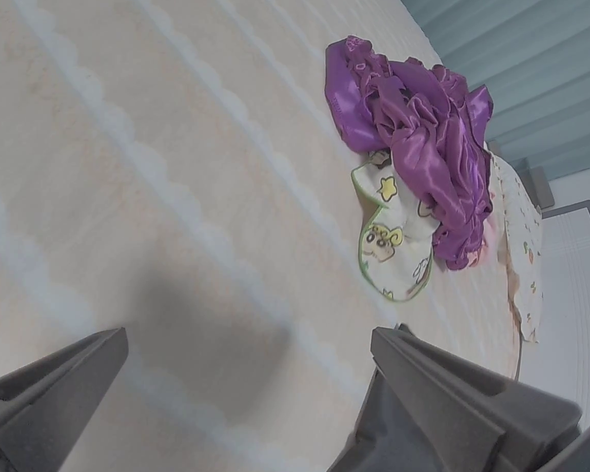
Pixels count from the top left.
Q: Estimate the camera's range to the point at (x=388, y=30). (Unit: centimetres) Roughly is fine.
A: Around 48 cm.
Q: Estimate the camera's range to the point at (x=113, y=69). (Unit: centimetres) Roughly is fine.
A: Around 11 cm.
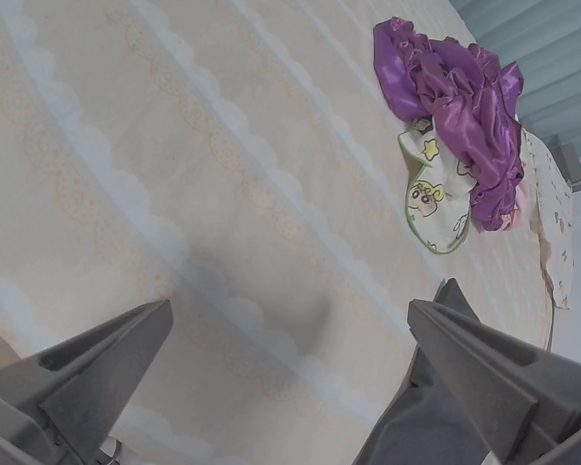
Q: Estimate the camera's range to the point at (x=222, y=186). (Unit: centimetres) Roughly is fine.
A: Around 14 cm.
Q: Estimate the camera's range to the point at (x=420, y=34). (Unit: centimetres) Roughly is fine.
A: Around 25 cm.
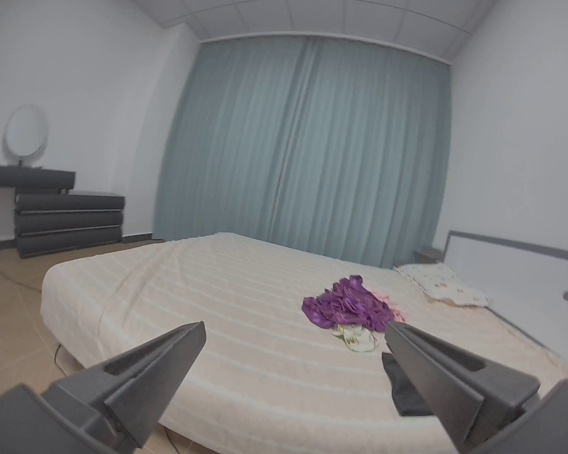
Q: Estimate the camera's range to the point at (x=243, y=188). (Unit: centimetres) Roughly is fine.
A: Around 208 cm.
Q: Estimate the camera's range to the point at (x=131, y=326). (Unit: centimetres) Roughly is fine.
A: Around 38 cm.
